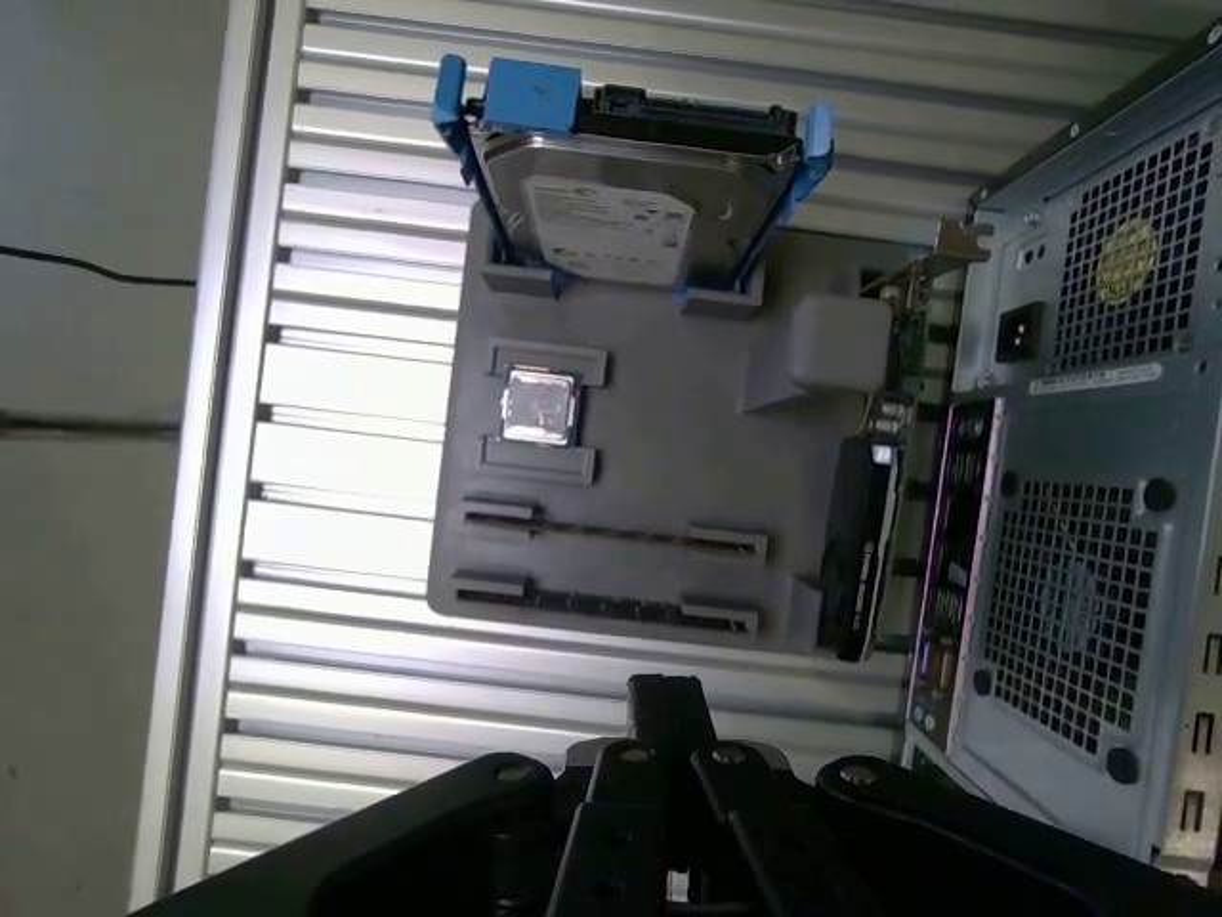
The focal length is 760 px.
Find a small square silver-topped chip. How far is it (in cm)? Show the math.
Location: (537, 400)
Edges: (500, 403), (575, 409)
Size in the image = √((575 - 500)² + (409 - 403)²) = 75 px
Actual size ≈ 3.5 cm
Depth = focal length × actual size / size in the image = 760 × 3.5 / 75 = 35.5 cm
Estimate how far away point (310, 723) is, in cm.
37.4
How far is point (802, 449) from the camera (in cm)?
36.6
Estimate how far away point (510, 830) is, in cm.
9.9
